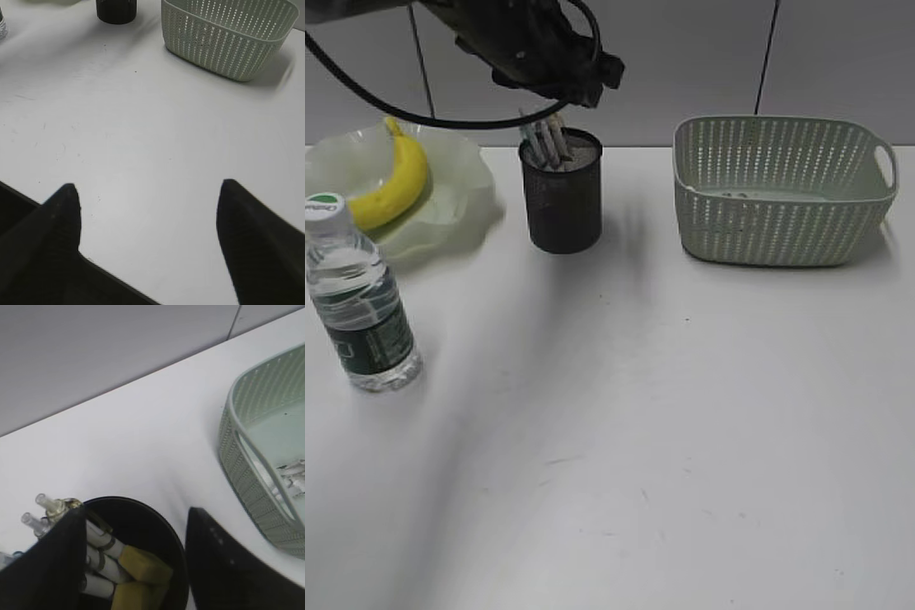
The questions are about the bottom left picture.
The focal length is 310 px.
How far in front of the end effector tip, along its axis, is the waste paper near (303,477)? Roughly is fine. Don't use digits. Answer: Fifteen centimetres
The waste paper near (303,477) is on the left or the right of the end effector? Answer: Right
